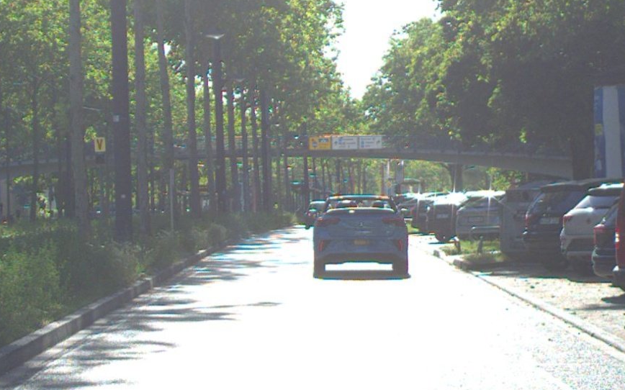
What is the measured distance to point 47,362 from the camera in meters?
22.1

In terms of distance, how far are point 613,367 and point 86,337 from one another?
659 centimetres

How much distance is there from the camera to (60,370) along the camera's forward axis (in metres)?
21.0

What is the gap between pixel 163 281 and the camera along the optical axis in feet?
121

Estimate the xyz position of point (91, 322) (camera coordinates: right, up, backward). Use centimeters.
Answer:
(-238, -137, -2665)

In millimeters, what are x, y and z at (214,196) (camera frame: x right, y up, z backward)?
(-3143, -27, -79125)

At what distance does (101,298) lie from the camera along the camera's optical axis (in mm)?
30542

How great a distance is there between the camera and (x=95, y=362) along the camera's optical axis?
71.8 feet

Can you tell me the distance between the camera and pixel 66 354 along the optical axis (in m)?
23.2

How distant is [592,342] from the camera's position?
81.8 ft

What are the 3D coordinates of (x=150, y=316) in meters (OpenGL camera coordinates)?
(-1.99, -1.48, -30.20)

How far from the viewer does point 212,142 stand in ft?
259

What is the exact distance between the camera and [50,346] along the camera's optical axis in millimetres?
22798
